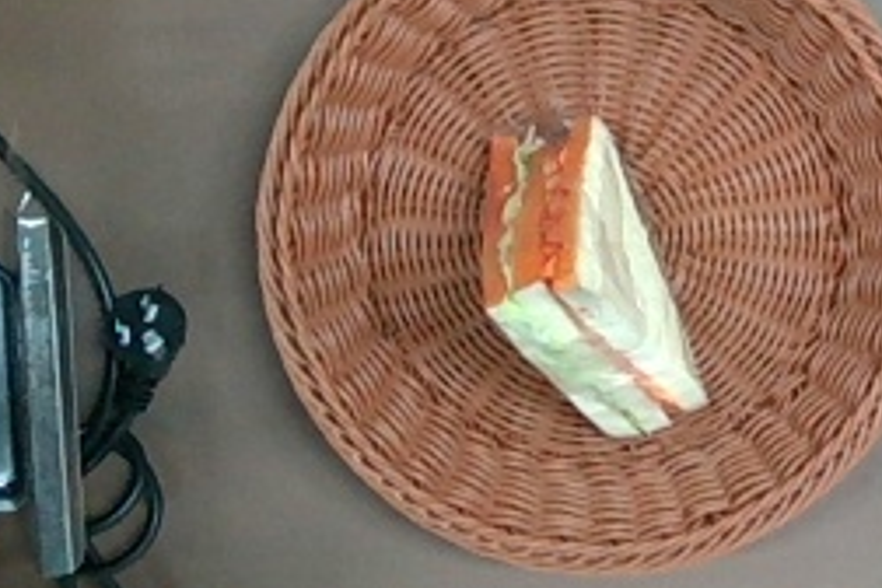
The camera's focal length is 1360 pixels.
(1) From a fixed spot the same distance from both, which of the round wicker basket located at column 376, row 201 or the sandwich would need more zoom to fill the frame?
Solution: the sandwich
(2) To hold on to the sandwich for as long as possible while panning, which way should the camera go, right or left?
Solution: right
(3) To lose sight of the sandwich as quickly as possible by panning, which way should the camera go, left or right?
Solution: left
